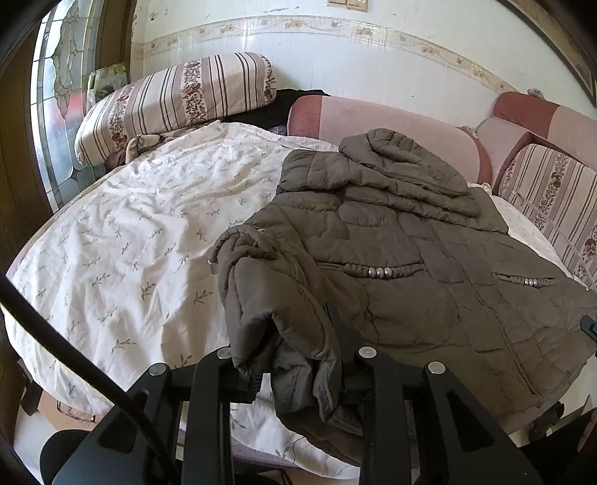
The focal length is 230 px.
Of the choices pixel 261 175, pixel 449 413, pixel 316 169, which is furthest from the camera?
pixel 261 175

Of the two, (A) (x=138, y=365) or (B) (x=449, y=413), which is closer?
(B) (x=449, y=413)

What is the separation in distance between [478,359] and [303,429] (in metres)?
0.173

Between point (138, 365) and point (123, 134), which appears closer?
point (138, 365)

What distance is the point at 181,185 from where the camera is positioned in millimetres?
406

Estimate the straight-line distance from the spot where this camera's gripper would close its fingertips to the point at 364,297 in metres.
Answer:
0.091

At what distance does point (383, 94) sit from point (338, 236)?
89.9cm

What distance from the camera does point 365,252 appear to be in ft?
0.808

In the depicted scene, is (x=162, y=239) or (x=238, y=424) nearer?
(x=238, y=424)

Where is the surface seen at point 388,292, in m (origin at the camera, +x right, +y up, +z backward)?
(0.087, -0.041, -0.204)

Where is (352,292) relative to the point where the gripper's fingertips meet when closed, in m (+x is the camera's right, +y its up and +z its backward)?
(0.050, -0.003, -0.067)

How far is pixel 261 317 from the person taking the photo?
75mm

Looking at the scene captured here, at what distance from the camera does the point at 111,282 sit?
0.632ft

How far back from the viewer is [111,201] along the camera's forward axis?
348 millimetres

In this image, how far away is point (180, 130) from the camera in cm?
60.7

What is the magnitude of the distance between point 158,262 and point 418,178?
1.391 ft

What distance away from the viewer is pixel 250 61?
57.5 cm

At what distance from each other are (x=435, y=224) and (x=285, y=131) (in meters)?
0.596

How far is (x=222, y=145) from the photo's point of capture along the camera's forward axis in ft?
1.980

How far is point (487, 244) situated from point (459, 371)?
278 mm

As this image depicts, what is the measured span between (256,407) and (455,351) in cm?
16.4

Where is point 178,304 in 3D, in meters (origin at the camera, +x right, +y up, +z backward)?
(-0.103, -0.048, -0.178)

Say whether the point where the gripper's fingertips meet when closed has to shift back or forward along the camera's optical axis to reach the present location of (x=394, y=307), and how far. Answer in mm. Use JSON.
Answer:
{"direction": "forward", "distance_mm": 58}

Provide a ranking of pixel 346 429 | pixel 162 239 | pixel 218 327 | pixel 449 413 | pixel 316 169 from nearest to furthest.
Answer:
pixel 449 413 → pixel 346 429 → pixel 218 327 → pixel 162 239 → pixel 316 169

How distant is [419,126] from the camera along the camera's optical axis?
0.636 meters

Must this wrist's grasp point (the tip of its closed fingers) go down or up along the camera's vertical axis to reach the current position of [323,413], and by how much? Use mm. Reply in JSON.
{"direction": "down", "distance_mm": 21}

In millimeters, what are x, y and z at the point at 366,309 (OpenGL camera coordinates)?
(61, -52, -190)
